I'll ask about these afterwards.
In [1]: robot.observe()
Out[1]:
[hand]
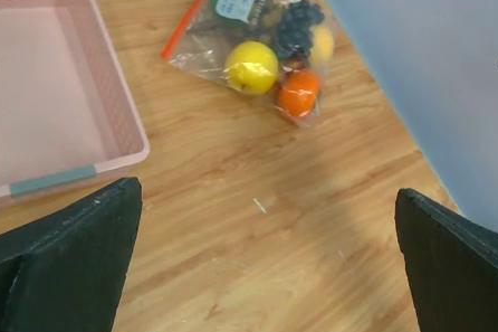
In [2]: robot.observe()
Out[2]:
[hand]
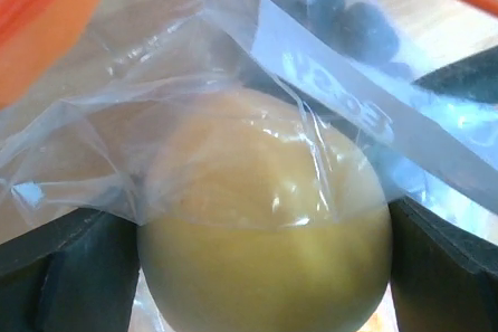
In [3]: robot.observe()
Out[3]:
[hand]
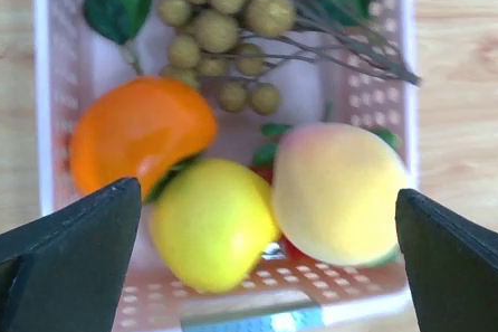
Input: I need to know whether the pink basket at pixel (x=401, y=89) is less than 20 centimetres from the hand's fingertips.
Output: yes
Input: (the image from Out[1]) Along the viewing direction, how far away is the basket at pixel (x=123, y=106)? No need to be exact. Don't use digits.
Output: fifty-two centimetres
